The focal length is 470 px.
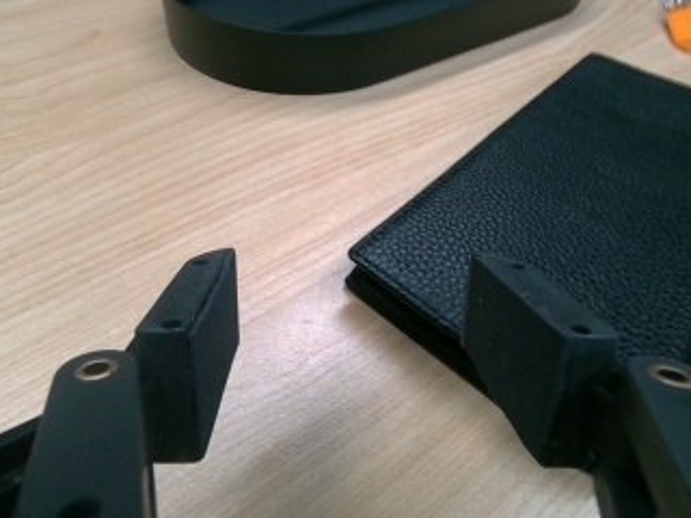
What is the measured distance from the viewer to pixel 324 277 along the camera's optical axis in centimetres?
16.2

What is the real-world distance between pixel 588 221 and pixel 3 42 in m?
0.300

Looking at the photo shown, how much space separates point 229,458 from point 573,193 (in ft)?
0.505

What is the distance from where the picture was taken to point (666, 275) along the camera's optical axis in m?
0.163

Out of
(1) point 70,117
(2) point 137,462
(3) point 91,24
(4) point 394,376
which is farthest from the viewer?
(3) point 91,24

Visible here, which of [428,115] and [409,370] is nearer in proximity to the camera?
[409,370]

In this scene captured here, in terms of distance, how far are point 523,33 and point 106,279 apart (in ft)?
0.897

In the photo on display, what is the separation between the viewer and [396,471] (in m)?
0.124

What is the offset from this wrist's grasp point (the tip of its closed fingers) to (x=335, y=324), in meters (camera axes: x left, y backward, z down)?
(0.003, -0.036, 0.013)

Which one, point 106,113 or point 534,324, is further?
point 106,113

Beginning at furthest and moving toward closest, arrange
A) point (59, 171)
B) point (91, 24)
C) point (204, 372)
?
1. point (91, 24)
2. point (59, 171)
3. point (204, 372)

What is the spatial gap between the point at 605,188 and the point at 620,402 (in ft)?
0.467

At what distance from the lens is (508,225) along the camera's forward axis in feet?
0.560

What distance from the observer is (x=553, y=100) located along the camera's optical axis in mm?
225

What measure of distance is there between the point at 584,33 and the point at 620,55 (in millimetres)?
28

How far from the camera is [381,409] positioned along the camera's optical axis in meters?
0.134

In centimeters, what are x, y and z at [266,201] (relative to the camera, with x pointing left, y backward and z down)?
(3.1, -18.2, -2.2)

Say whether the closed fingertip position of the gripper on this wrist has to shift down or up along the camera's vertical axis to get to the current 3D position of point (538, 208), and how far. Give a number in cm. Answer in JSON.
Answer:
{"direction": "up", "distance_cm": 2.6}

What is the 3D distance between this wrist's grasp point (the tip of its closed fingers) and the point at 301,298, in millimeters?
45

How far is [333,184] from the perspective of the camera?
0.192 m

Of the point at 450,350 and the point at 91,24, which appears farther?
the point at 91,24

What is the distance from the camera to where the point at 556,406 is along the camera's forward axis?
2.86 inches

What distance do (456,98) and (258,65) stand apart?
100 millimetres

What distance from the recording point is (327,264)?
166 millimetres

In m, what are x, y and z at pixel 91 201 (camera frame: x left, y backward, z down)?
(0.098, -0.173, -0.022)

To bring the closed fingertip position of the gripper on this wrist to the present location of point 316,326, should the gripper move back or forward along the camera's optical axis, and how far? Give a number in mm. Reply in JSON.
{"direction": "forward", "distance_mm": 35}

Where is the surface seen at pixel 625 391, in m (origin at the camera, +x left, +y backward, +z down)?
(-0.038, -0.068, 0.018)
